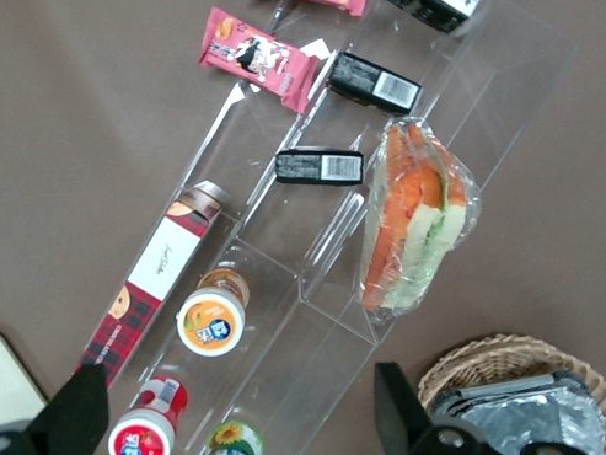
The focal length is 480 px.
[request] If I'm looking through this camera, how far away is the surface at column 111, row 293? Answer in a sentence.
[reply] The depth at the surface at column 111, row 293 is 566mm.
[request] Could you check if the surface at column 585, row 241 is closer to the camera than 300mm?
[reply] no
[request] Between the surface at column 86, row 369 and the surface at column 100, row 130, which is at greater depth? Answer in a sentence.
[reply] Ranking the surface at column 86, row 369 and the surface at column 100, row 130 by depth, the farther comes out as the surface at column 100, row 130.
